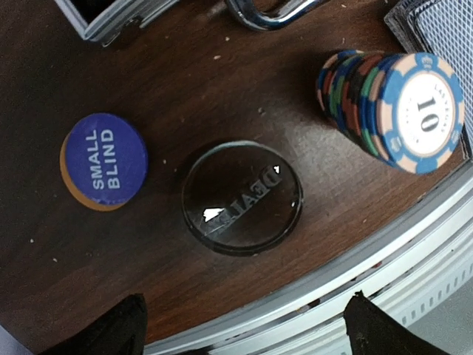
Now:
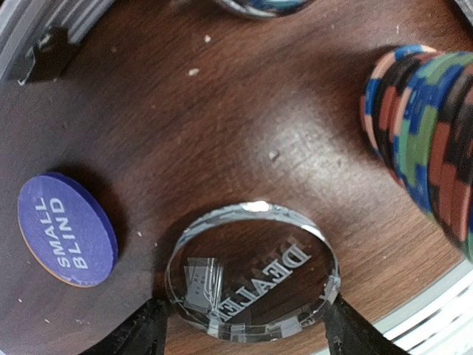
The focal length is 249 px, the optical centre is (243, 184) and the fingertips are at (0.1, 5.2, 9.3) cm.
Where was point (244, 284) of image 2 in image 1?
[236, 198]
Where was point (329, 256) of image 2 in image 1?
[295, 180]
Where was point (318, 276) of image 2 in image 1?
[288, 197]
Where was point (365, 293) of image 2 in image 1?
[324, 224]
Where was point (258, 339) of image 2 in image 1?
[243, 253]
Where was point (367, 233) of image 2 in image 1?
[322, 171]
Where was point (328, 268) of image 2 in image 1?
[295, 191]
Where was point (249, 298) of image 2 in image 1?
[239, 211]
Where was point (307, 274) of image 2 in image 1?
[279, 194]
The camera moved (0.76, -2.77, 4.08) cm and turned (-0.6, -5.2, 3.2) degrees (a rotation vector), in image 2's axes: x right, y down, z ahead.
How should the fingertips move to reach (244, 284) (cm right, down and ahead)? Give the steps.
In image 1: (236, 198)
Lens distortion: small
Without the rotation = (236, 198) rotated by (0.6, 5.2, -3.2) degrees = (259, 195)
Shift in y = 195 − 284 = -89 px
Pixels from centre = 195 − 184 = 11 px
Depth = (focal length × move down − pixels from centre × move ahead) / shift = (249 × (-2.77) − 11 × 4.08) / (-89) = (-689.73 − 44.88) / (-89) = -734.61 / (-89) = 8.3 cm
Right of the camera ≈ 0.1 cm
Down from the camera ≈ 3.5 cm
Offset = (right, down, depth) − fingertips = (0.1, 3.5, 8.3) − (0.1, 5.2, 9.3) = (0.0, -1.7, -1.0) cm
Between the fingers? no
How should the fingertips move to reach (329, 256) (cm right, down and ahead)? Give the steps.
In image 1: (295, 180)
Lens distortion: small
Without the rotation = (295, 180) rotated by (0.6, 5.2, -3.2) degrees = (319, 174)
Shift in y = 174 − 256 = -82 px
Pixels from centre = 174 − 184 = -10 px
Depth = (focal length × move down − pixels from centre × move ahead) / shift = (249 × (-2.77) − (-10) × 4.08) / (-82) = (-689.73 − (-40.8)) / (-82) = -648.93 / (-82) = 7.9 cm
Right of the camera ≈ 2.9 cm
Down from the camera ≈ 2.5 cm
Offset = (right, down, depth) − fingertips = (2.9, 2.5, 7.9) − (0.1, 5.2, 9.3) = (2.8, -2.7, -1.4) cm
Between the fingers? no
